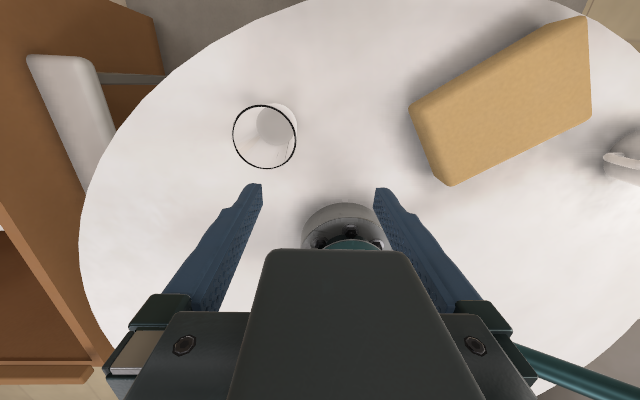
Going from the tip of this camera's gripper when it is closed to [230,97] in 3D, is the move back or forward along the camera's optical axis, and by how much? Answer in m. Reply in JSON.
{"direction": "forward", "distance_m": 0.132}

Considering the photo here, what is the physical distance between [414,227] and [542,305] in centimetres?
61.4

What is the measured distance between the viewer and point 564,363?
24.2 centimetres

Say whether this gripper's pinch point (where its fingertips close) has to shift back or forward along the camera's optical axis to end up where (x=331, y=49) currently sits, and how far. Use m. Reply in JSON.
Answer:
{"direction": "forward", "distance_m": 0.111}

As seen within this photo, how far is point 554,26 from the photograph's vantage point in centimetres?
24.7

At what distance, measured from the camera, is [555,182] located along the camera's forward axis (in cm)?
36.8

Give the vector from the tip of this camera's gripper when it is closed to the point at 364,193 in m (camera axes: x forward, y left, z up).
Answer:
(0.199, -0.072, 0.007)

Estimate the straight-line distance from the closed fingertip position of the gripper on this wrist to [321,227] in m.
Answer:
0.177

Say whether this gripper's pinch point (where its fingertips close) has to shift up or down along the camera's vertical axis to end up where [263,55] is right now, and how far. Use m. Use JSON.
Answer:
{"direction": "up", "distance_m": 0.173}

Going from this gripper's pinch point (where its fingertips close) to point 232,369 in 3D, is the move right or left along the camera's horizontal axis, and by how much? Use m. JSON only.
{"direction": "left", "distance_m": 0.017}

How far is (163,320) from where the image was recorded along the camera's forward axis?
0.212 ft

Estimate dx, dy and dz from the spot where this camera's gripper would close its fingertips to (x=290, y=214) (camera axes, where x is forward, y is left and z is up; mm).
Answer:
(213, 48, -27)

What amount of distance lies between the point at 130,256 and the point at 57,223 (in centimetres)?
29.8

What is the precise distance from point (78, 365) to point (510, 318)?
1086 millimetres

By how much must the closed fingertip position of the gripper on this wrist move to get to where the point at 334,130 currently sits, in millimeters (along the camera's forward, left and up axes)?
(154, -21, 94)

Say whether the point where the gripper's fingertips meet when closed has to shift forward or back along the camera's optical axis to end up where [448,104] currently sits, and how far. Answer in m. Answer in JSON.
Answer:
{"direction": "forward", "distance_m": 0.096}

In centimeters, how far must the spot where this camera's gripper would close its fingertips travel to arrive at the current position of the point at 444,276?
9.9

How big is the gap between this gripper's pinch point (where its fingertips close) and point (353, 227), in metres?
0.182

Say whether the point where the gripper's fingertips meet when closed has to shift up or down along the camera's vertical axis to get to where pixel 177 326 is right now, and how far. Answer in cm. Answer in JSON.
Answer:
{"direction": "down", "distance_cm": 3.3}

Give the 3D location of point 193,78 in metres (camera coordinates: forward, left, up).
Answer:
(0.290, 0.159, 0.152)
